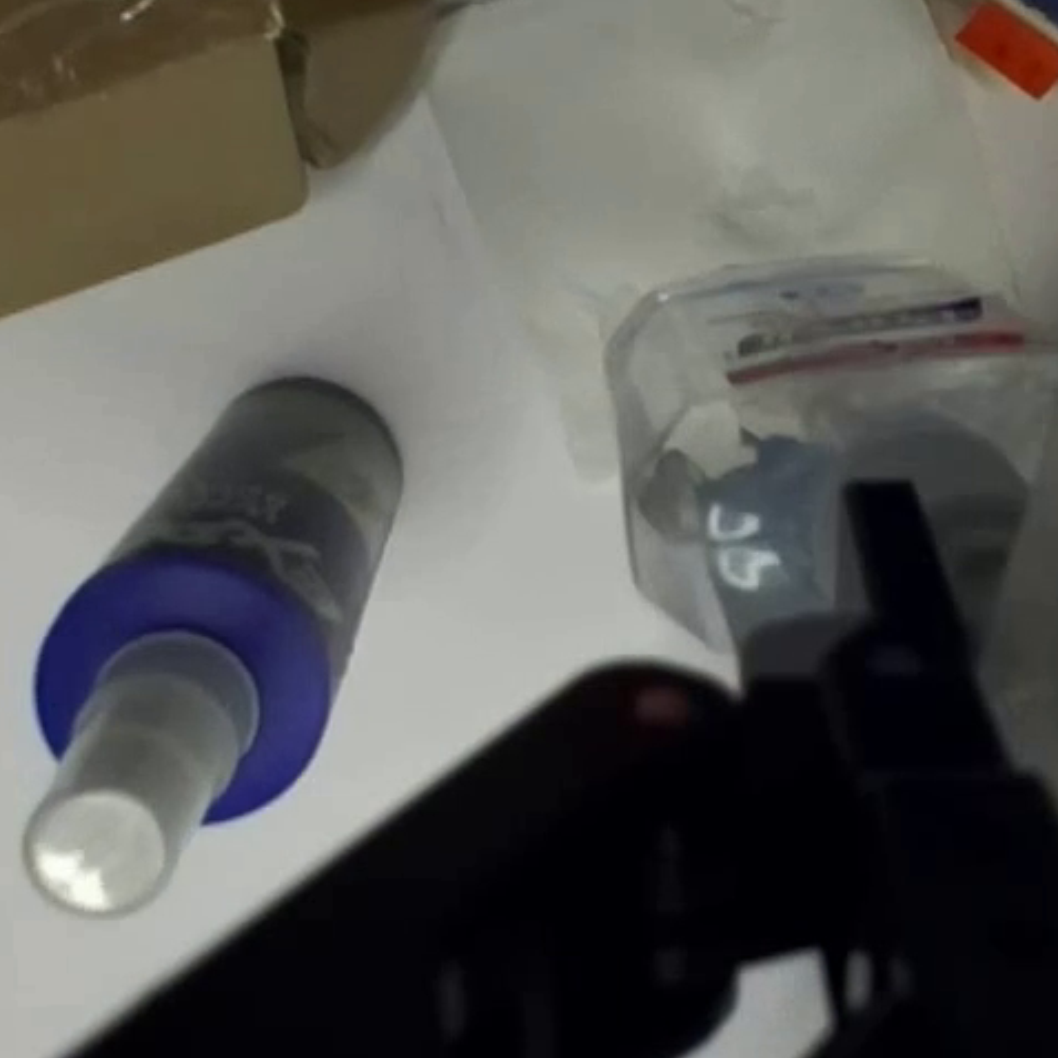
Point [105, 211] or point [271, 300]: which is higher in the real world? Point [105, 211]
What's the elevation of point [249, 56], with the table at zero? 0.060 m
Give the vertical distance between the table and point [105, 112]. 0.058 m
